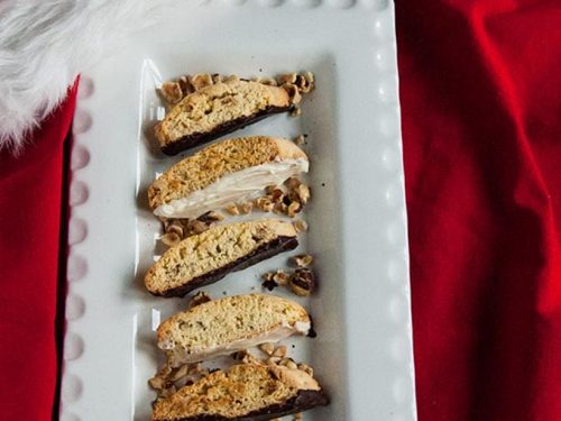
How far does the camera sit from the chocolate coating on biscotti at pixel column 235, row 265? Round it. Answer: 0.91 m
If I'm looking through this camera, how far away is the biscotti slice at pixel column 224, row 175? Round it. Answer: 0.91 m
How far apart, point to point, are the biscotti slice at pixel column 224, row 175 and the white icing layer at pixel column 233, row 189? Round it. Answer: 0.01 m
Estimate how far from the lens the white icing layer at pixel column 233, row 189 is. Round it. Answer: 0.92 m
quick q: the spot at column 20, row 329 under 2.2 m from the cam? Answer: yes
